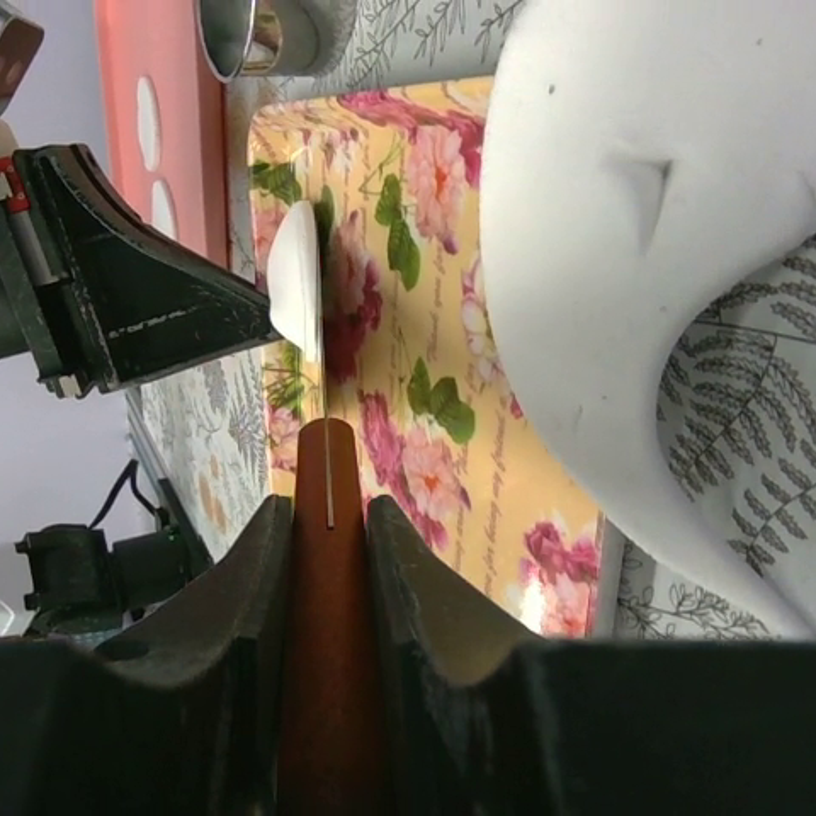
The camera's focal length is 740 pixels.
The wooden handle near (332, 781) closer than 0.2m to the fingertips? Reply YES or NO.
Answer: YES
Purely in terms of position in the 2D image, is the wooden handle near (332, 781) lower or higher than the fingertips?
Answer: lower
